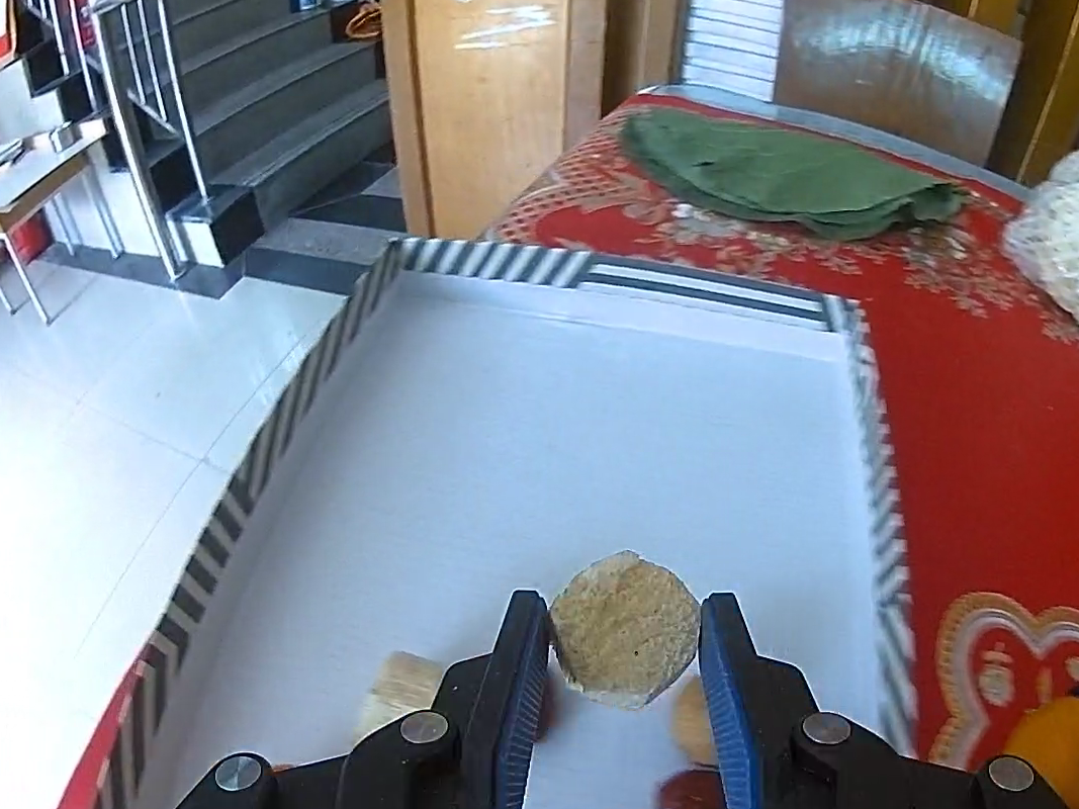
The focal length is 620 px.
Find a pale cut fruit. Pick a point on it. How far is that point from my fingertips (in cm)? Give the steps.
Where the fingertips would meet: at (619, 628), depth ≈ 13.1 cm
Pale cut fruit: at (625, 619), depth ≈ 11.6 cm
Forward = object depth − fingertip depth = 11.6 − 13.1 = -1.5 cm
Right of the fingertips ≈ 0.1 cm
Down from the fingertips ≈ -0.6 cm
Straight-line distance = √(forward² + right² + down²) = √((-1.5)² + 0.1² + (-0.6)²) = 1.6 cm
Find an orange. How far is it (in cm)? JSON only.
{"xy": [1069, 738], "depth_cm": 9.9}
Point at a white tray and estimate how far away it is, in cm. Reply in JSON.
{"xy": [484, 437], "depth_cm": 24.3}
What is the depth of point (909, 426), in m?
0.273
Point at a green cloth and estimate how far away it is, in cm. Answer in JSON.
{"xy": [838, 190], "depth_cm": 37.2}
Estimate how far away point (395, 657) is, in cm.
16.0
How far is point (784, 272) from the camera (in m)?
0.341
